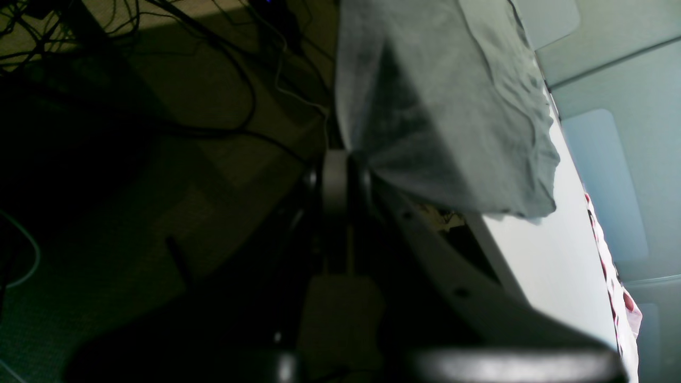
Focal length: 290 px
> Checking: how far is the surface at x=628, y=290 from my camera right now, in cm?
94.5 centimetres.
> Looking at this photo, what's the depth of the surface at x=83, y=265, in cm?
56.2 centimetres.
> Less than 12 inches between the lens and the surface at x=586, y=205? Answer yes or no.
No.
